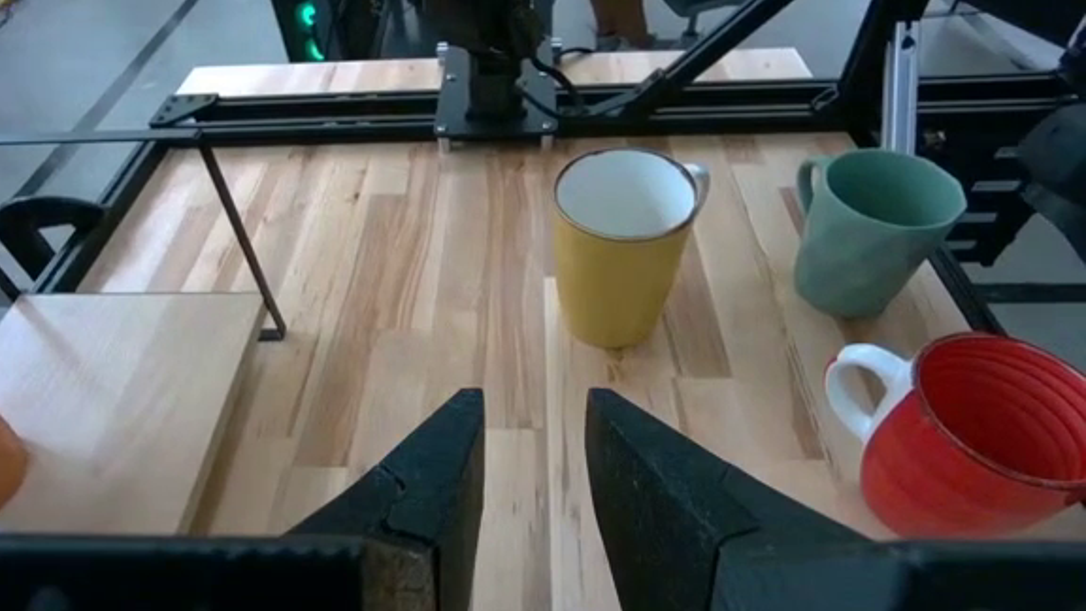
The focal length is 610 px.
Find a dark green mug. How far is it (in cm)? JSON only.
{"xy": [883, 200], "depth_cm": 44.8}
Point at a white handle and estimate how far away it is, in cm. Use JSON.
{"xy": [862, 355], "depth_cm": 33.7}
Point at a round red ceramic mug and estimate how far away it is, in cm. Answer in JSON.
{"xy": [1013, 445], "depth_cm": 33.2}
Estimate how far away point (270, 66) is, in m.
0.772
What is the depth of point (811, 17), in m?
2.452
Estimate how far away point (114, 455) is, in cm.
36.7
